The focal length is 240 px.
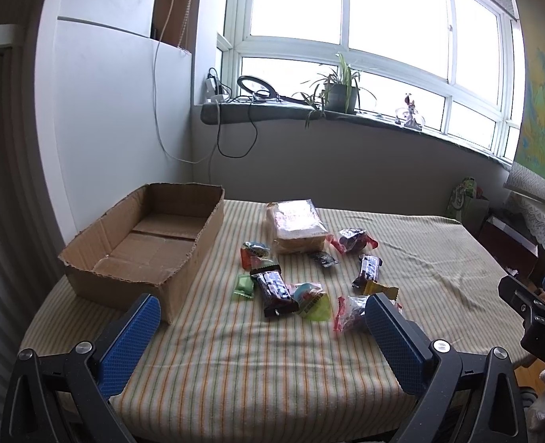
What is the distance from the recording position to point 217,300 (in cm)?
27.6

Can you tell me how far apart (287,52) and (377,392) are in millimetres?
1644

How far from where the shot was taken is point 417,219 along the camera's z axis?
0.511m

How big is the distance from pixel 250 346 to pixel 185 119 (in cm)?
76.3

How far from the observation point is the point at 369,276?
0.311 meters

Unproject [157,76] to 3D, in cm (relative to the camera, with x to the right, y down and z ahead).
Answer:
(-29.5, -37.9, 50.2)

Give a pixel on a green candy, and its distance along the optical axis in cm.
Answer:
(243,288), 29.2 cm

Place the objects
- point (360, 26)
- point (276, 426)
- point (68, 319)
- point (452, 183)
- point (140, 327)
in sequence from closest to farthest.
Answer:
point (140, 327) → point (276, 426) → point (68, 319) → point (452, 183) → point (360, 26)

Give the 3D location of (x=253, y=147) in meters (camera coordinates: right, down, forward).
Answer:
(-0.068, -0.263, 0.837)

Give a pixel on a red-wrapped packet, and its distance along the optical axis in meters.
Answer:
(351, 313), 0.249 meters

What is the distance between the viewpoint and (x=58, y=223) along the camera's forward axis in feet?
0.837

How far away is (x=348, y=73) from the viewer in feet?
2.405

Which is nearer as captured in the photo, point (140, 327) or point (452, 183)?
point (140, 327)

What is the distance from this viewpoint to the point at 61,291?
235 millimetres

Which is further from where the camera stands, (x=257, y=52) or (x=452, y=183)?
(x=257, y=52)

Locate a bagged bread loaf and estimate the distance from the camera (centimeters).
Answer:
(296, 226), 38.0 centimeters

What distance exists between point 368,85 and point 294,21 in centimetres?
65.0

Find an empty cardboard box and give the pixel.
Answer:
(141, 254)

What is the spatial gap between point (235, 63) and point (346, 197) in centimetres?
111.7

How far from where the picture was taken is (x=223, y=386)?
0.180m

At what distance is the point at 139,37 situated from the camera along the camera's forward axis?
1.204ft
